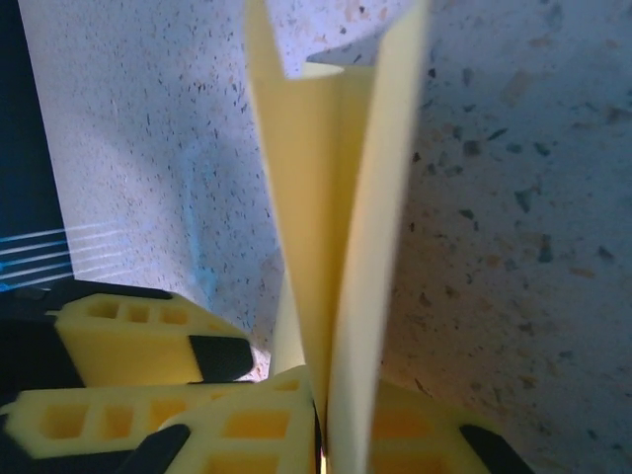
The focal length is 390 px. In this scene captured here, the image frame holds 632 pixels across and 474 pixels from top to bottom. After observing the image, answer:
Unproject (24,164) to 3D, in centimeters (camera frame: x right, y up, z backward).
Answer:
(-38.5, 10.1, -50.2)

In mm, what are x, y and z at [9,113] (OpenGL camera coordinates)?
(-382, 159, -474)

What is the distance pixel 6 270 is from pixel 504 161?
67.0 cm

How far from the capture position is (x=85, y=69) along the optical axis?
264 mm

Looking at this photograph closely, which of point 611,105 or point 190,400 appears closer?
point 611,105

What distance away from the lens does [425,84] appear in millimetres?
72

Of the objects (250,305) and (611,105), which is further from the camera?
(250,305)

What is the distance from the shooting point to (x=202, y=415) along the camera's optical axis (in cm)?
6.5

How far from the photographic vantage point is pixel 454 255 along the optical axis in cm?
7.5

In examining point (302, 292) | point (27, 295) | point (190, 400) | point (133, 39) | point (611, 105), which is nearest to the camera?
point (611, 105)

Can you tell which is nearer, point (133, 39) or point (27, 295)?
point (27, 295)

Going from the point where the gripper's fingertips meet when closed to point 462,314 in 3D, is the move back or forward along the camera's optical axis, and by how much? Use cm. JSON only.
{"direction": "back", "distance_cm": 1.7}

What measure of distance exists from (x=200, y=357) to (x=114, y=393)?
0.04 metres

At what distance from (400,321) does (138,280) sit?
23.3cm

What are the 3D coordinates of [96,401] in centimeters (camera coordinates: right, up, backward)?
(-5.6, -4.0, -9.6)

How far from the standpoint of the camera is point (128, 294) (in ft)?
0.46

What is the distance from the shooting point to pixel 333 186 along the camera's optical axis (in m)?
0.08

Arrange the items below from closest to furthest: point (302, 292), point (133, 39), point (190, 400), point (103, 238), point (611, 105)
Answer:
point (611, 105) < point (302, 292) < point (190, 400) < point (133, 39) < point (103, 238)

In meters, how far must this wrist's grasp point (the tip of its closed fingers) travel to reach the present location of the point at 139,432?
0.05

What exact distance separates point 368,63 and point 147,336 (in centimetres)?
10.5

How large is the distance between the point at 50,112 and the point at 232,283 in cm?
40.4

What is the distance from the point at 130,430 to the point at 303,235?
65mm

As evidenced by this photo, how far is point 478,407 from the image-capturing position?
3.06 inches

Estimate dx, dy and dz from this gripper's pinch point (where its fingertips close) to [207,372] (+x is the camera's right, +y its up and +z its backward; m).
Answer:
(-0.041, -0.013, -0.045)

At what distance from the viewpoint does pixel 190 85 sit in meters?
0.15

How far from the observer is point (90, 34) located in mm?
237

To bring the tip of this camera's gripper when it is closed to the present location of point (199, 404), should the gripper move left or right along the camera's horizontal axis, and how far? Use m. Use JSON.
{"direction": "left", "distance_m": 0.034}
